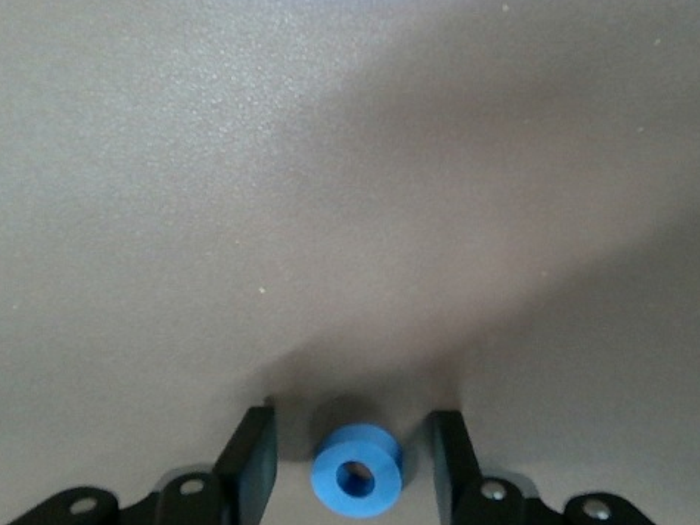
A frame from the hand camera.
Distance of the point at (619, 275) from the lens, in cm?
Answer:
13.4
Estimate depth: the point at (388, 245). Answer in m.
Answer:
0.142
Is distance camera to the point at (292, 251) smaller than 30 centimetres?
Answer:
Yes.
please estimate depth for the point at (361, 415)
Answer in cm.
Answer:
15.8
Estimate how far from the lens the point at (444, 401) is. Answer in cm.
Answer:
15.2
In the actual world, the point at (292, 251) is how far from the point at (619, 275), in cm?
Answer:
8.1
